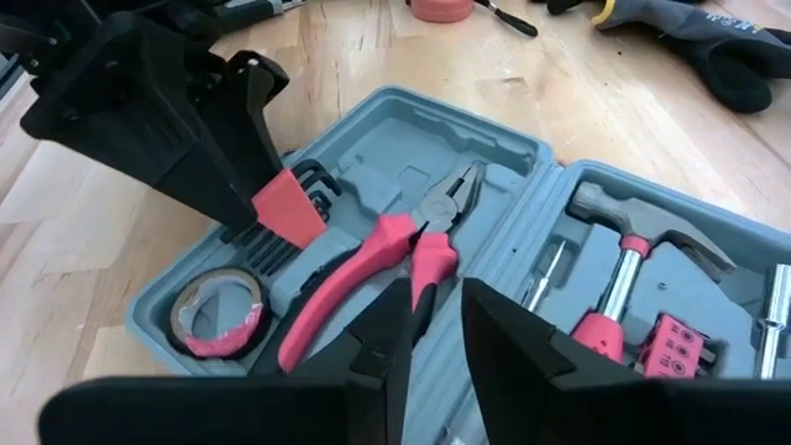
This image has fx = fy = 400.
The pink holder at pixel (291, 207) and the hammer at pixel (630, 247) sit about 163 millimeters from each other.
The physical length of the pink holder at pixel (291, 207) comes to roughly 36 millimeters.
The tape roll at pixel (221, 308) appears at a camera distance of 184 millimeters.
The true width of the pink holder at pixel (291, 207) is 24 millimeters.
